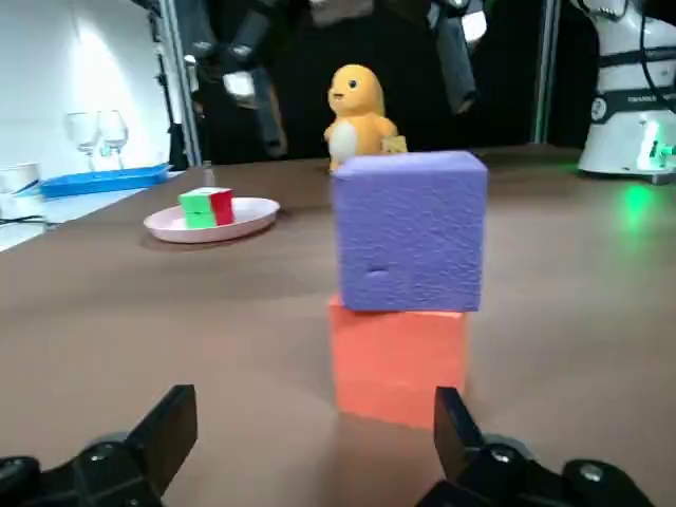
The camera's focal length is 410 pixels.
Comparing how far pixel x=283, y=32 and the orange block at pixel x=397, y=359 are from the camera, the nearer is the orange block at pixel x=397, y=359.
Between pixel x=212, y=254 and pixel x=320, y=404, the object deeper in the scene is pixel x=212, y=254.
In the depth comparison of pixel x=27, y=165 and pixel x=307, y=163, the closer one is pixel x=27, y=165.
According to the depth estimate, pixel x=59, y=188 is 102.4 cm from the camera.
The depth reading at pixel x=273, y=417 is 21.3 cm.
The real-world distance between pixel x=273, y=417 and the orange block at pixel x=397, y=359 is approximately 7.5 cm.
